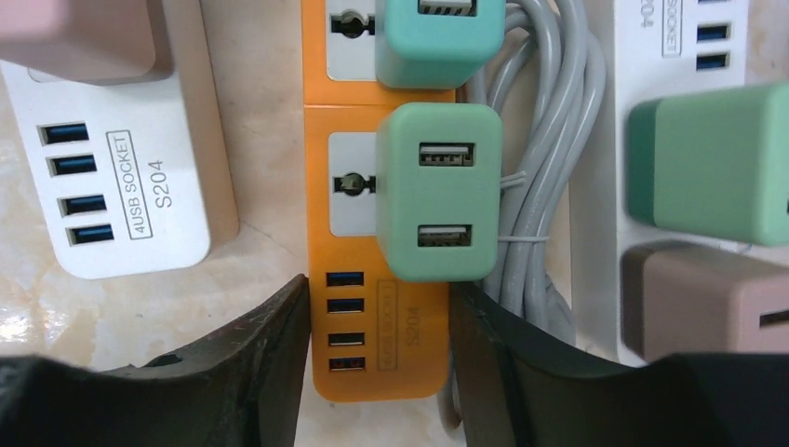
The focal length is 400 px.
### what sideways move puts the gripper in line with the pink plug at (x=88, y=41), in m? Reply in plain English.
The side offset from the fingertips to the pink plug at (x=88, y=41) works out to 0.062 m left.

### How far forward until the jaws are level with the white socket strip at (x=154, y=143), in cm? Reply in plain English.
The remaining forward travel before the fingers are even with the white socket strip at (x=154, y=143) is 1.7 cm.

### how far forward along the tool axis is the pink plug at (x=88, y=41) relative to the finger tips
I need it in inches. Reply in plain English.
Looking down the gripper's axis, the fingertips are behind the pink plug at (x=88, y=41) by 0.2 in.

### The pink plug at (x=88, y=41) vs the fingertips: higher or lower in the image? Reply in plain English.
In the image, the pink plug at (x=88, y=41) appears higher than the fingertips.

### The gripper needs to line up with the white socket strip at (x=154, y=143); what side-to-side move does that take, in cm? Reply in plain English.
The lateral shift required before the jaws line up with the white socket strip at (x=154, y=143) is 6.9 cm left.

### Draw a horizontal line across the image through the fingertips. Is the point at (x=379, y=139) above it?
Yes.

